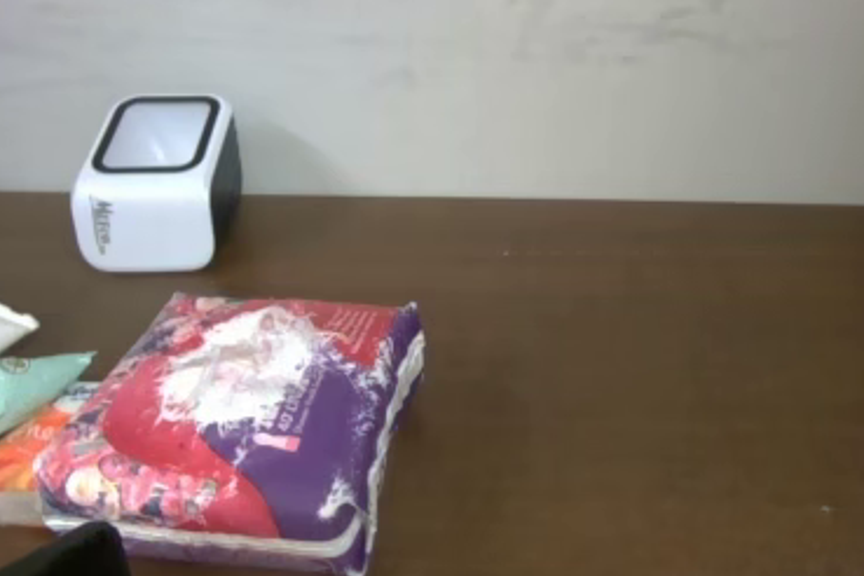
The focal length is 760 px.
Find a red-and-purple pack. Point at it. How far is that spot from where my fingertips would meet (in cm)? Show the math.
Where the fingertips would meet: at (502, 566), depth: about 9.5 cm
Red-and-purple pack: at (221, 446), depth: about 27.6 cm
Ahead = object depth - fingertip depth = 27.6 - 9.5 = 18.1 cm
Right of the fingertips: about -10.3 cm
Down from the fingertips: about 2.3 cm
Distance = sqrt(ahead^2 + right^2 + down^2) = sqrt(18.1^2 + (-10.3)^2 + 2.3^2) = 21.0 cm
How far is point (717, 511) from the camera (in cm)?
32.9
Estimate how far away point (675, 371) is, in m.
0.420
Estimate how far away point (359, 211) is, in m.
0.601
